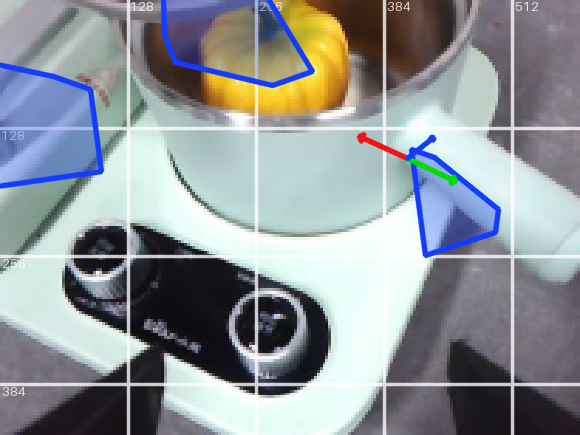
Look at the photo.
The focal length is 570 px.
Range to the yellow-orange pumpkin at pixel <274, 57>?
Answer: I'd estimate 28.2 cm.
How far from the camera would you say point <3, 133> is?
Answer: Roughly 27.2 cm from the viewpoint.
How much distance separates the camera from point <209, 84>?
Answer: Depth: 28.8 cm.
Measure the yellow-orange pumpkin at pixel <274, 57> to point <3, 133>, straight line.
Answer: The distance is about 13.3 cm.
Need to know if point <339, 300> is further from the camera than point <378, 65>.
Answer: no
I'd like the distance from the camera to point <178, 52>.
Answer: Roughly 29.4 cm.
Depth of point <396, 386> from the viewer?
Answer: The camera is 29.3 cm from point <396, 386>.
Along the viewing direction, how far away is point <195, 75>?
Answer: 30.1 cm or so.
